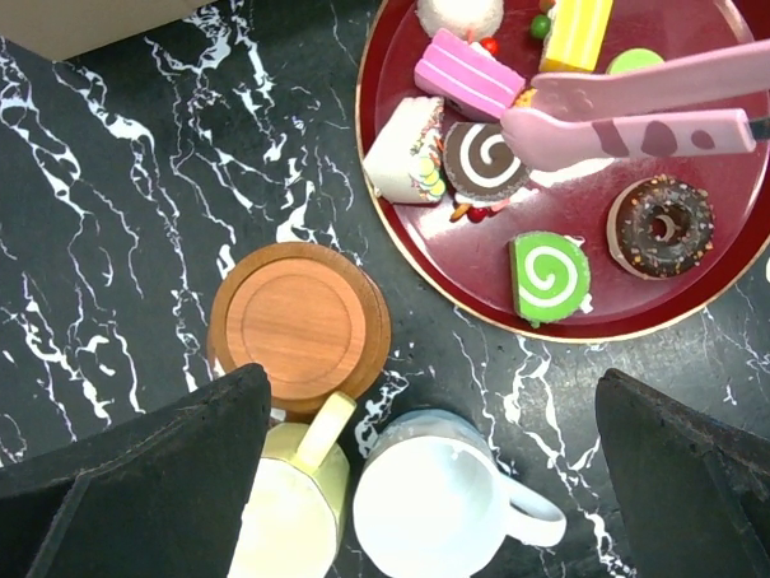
**Which way would a fan aimed from the pale yellow mug seen at [293, 512] at the white mug seen at [439, 508] push the air, right or left as seen by the camera?**
right

**Suppose a caption reads 'the pale yellow mug seen at [293, 512] appears on the right side of the white mug seen at [439, 508]'. Is the caption correct?**
no

